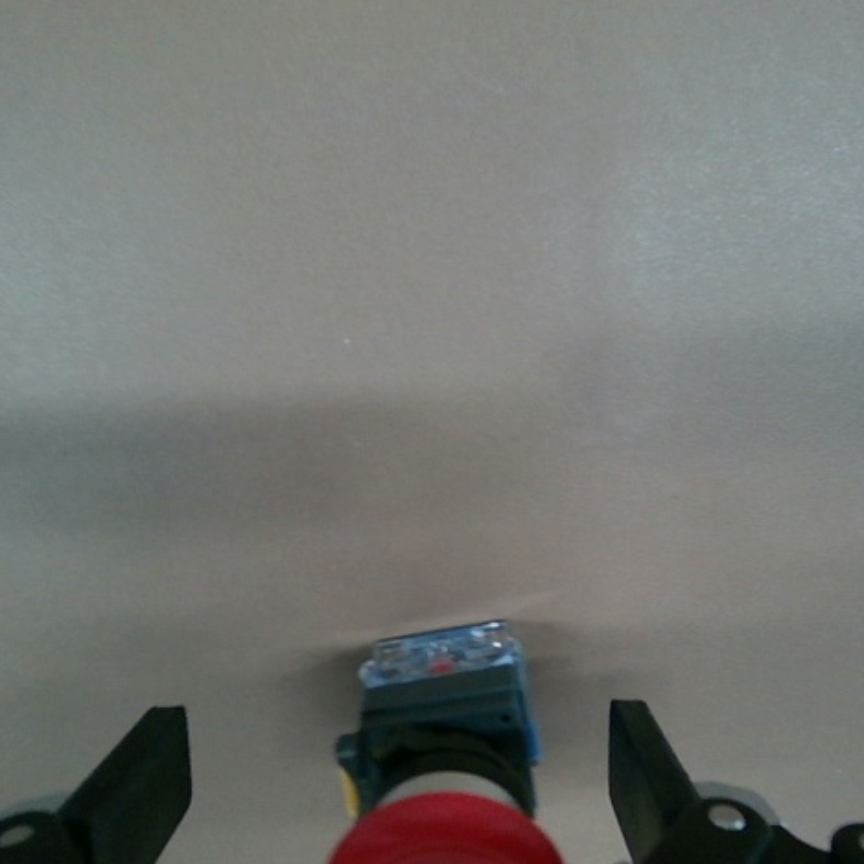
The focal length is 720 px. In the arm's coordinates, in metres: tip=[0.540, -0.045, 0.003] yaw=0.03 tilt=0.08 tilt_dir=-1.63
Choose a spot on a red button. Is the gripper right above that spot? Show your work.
Red button: at (448, 852)
Going straight down, the gripper lands at: (403, 720)
Offset right in the picture ≈ 0.011 m
Offset up in the picture ≈ 0.012 m, ignoring height (the point only appears below the landing spot because of the viewpoint)
Picture right, in the arm's axes = (cos(yaw), sin(yaw)) = (cos(0.03), sin(0.03)) = (1.000, 0.030)
Picture up, in the arm's axes = (-sin(yaw), cos(yaw)) = (-0.030, 1.000)
Move = offset right * picture right + offset up * picture up = 0.011 * (1.000, 0.030) + 0.012 * (-0.030, 1.000) = (0.011, 0.012) m
Goal = tip + move = (0.540, -0.045) + (0.011, 0.012) = (0.551, -0.033) m
Length of the move = sqrt(0.011^2 + 0.012^2) = 0.016 m
Lined up (within 0.02 m)? 0.016 < 0.02, so yes
